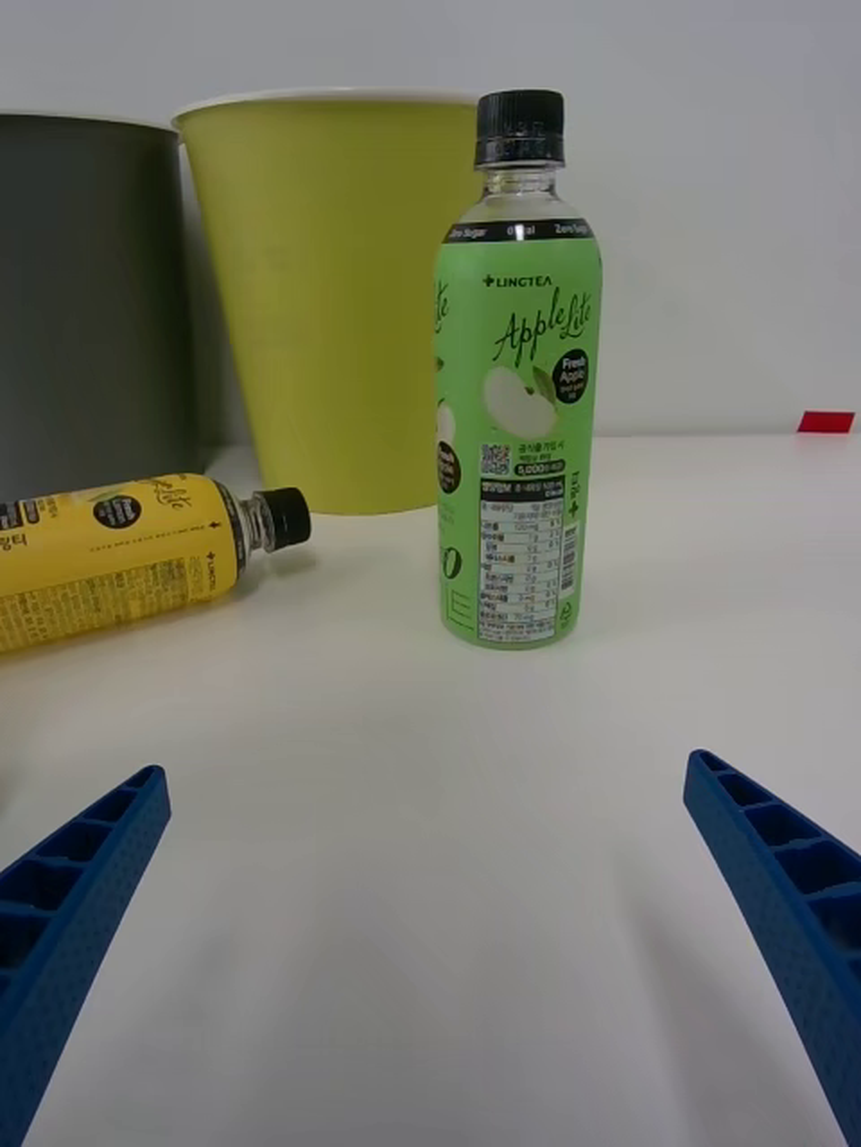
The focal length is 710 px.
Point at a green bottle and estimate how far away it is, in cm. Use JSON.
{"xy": [519, 296], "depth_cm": 24.0}
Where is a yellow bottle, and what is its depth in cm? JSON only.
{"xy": [130, 551], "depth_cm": 30.7}
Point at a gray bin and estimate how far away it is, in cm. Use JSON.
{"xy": [94, 300], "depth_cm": 42.1}
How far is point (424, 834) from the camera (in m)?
0.215
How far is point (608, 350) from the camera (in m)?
0.582
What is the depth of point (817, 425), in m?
0.608
